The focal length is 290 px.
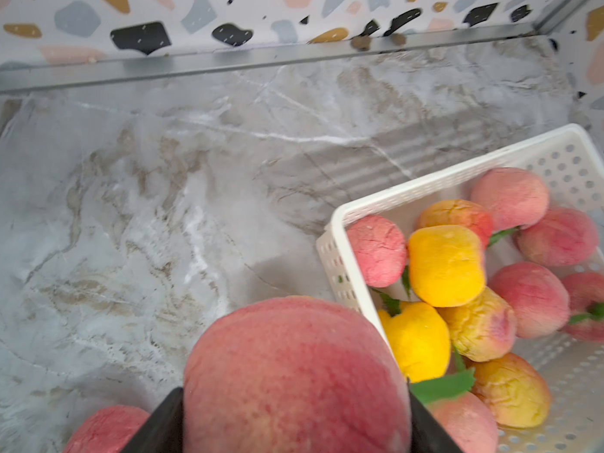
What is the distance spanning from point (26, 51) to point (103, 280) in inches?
8.80

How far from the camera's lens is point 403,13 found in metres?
0.41

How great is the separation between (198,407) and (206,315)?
0.20 m

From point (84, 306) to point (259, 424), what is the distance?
240mm

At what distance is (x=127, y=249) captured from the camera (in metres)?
0.26

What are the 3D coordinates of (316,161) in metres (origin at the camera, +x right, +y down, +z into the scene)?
(0.016, -0.068, 0.332)

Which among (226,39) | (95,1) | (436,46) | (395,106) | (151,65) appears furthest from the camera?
(436,46)

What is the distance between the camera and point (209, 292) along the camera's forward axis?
0.27 metres

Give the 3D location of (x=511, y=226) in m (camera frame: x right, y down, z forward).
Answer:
(0.233, 0.000, 0.333)

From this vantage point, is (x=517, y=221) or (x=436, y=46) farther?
(x=436, y=46)

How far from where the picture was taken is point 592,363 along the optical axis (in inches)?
13.48

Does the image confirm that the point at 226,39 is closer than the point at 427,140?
Yes

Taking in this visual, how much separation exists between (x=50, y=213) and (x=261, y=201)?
0.19 metres

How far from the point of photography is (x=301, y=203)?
0.31 metres

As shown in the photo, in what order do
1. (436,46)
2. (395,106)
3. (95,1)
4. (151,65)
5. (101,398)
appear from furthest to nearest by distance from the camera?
(436,46)
(395,106)
(151,65)
(95,1)
(101,398)

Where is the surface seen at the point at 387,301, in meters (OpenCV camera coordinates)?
(0.081, 0.068, 0.280)

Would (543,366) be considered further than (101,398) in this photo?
Yes

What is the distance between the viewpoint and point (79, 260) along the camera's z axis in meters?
0.24

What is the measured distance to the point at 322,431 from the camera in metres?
0.07

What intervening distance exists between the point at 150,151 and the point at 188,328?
6.42 inches

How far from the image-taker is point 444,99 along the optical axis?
1.354 feet

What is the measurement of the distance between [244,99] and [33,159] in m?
0.20

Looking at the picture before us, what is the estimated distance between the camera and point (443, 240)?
258mm
